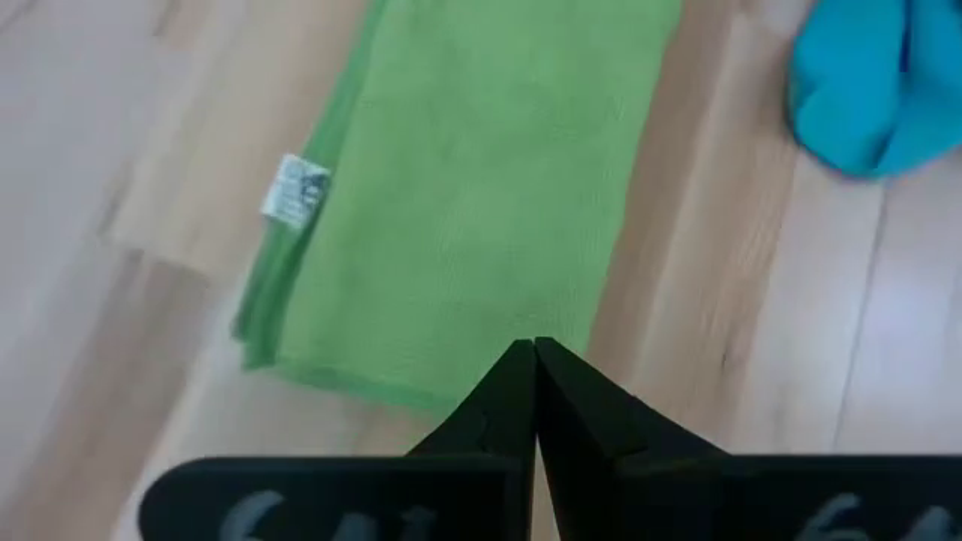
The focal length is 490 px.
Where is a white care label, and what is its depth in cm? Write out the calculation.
Position in the image: (298, 188)
Edges: (284, 221), (309, 163)
Size in the image = √((309 − 284)² + (221 − 163)²) = 63 px
Physical size ≈ 2.0 cm
Depth = focal length × physical size ÷ size in the image = 490 × 2.0 ÷ 63 = 15.6 cm
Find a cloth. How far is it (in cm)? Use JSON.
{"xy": [877, 74], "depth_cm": 20.5}
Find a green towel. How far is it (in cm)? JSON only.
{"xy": [475, 137], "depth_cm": 14.5}
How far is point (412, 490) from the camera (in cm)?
3.5
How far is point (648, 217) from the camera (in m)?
0.181
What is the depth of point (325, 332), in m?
0.128
